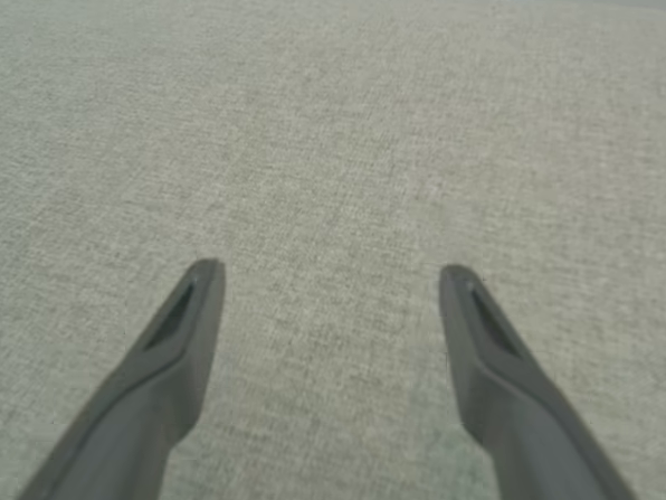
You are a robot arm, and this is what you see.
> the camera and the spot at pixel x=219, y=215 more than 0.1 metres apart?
yes
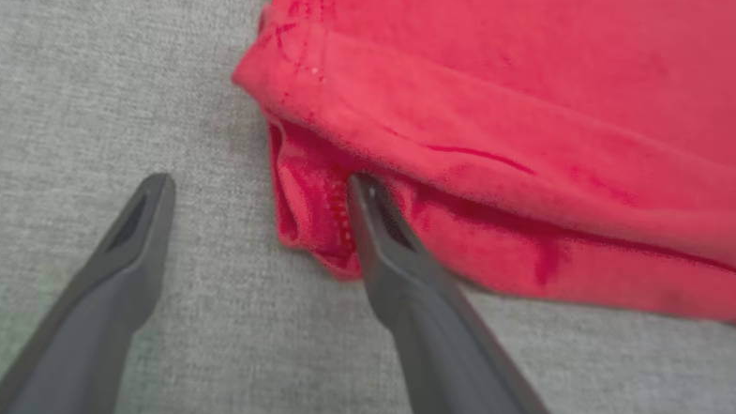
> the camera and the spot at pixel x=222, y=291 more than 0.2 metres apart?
no
